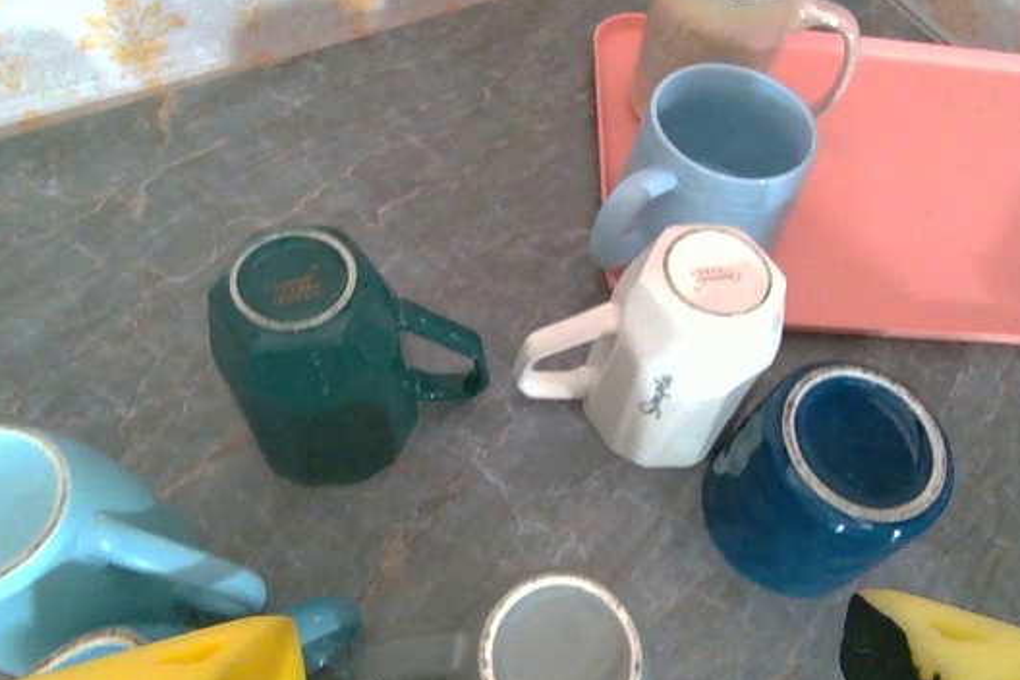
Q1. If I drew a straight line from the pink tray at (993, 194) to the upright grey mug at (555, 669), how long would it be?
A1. 18.2 in

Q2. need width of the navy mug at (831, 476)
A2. 3.1 in

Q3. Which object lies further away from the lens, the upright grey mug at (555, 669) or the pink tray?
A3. The pink tray

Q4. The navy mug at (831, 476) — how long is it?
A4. 4.5 in

